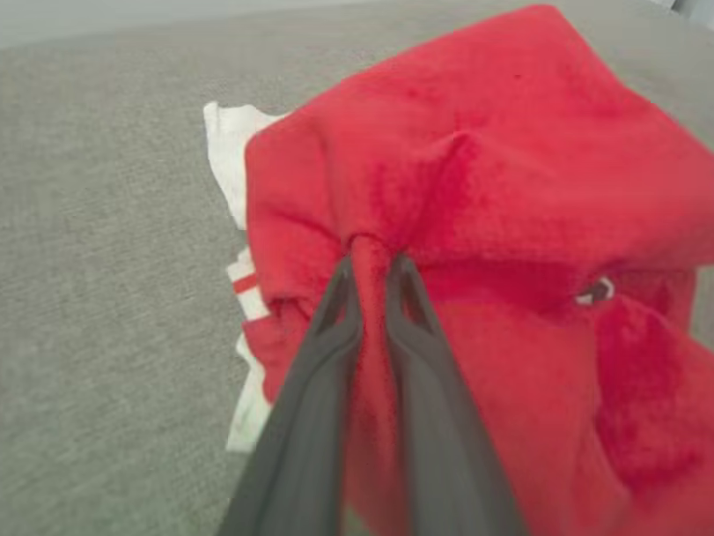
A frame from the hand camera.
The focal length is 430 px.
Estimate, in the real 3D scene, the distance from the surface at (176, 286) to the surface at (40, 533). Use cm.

7.6

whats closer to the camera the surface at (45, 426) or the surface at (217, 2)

surface at (45, 426)

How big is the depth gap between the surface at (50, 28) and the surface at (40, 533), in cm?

29.0

